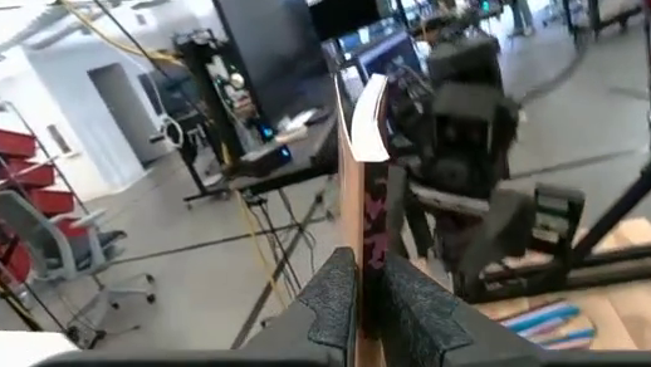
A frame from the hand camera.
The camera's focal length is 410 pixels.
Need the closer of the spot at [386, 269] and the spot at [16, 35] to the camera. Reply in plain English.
For the spot at [386, 269] versus the spot at [16, 35], closer to the camera is the spot at [386, 269].

